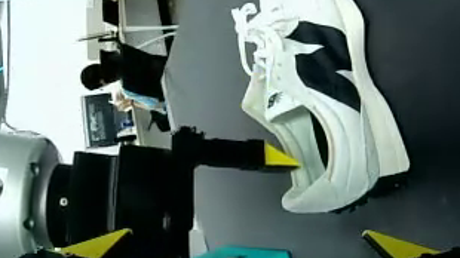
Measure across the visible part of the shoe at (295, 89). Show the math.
Actual size ≈ 13.3 cm
Opposite edges: (242, 108), (367, 66)
Size in the image = √((367 − 242)² + (108 − 66)²) = 132 px
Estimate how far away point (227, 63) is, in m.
0.619
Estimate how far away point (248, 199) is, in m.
0.621
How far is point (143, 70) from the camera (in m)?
2.159
